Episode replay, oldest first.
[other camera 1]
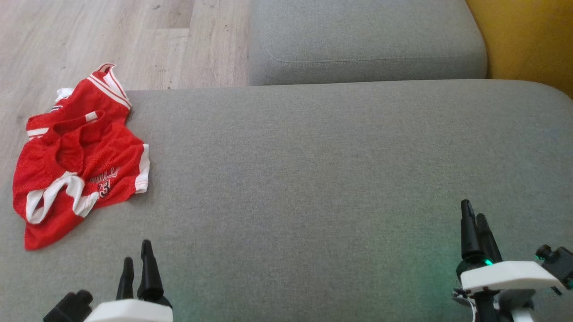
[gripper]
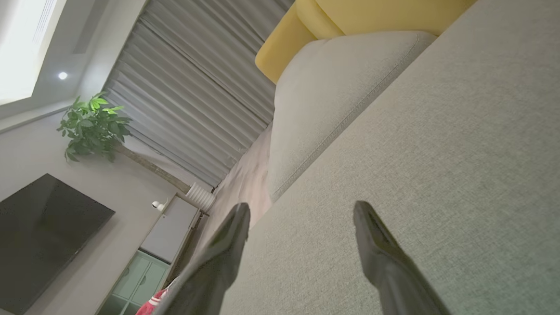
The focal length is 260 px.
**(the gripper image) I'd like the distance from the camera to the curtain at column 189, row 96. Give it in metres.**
Approx. 3.83 m

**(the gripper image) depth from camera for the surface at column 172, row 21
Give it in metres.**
Approx. 3.47 m

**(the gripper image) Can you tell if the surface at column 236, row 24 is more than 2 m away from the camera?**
Yes

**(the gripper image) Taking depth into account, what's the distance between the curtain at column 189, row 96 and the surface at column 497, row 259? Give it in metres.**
Approx. 4.06 m

